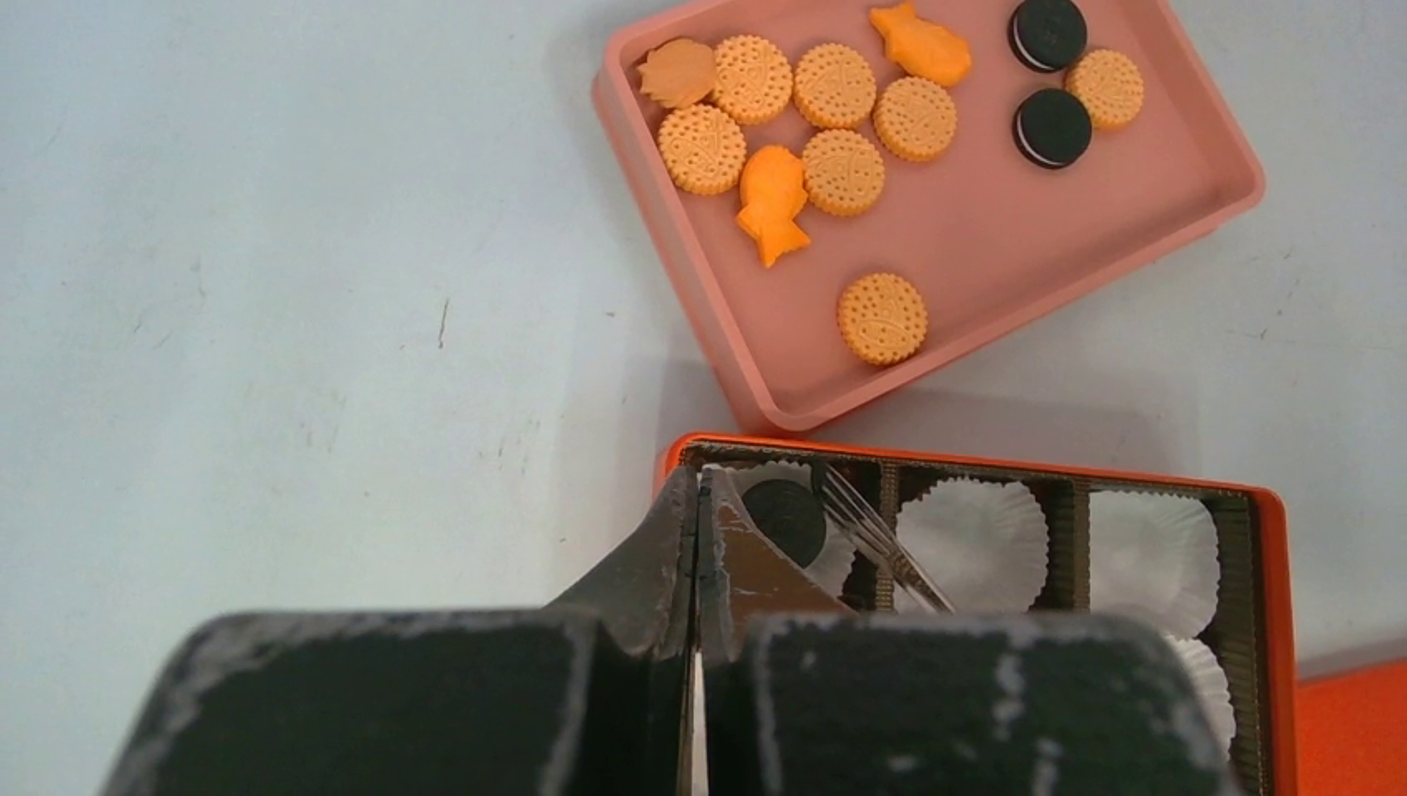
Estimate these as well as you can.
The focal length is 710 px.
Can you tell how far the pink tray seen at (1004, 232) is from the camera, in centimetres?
41.1

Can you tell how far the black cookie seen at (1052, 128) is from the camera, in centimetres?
41.3

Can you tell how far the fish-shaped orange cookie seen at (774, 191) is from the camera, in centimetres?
36.9

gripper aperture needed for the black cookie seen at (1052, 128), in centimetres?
4.6

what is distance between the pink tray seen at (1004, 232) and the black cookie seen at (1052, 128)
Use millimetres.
69

